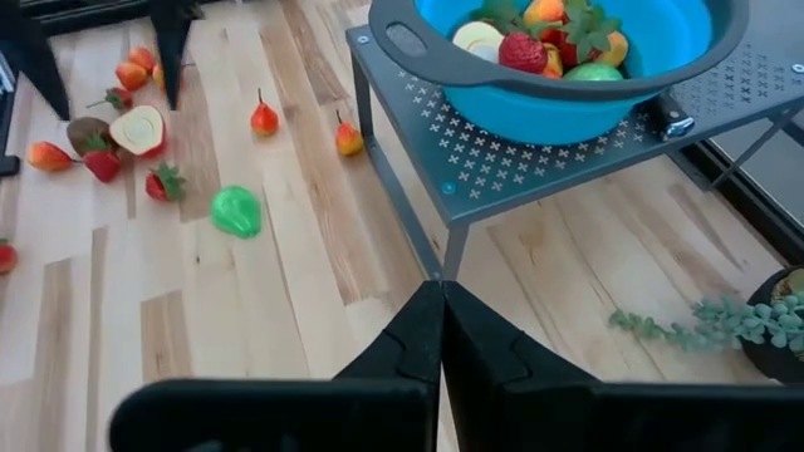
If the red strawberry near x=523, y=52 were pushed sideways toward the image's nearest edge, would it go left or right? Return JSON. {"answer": "right"}
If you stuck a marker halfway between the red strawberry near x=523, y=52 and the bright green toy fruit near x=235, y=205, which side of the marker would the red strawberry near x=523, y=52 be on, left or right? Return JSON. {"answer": "right"}
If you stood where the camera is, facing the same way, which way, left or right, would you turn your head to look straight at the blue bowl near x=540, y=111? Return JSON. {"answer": "right"}
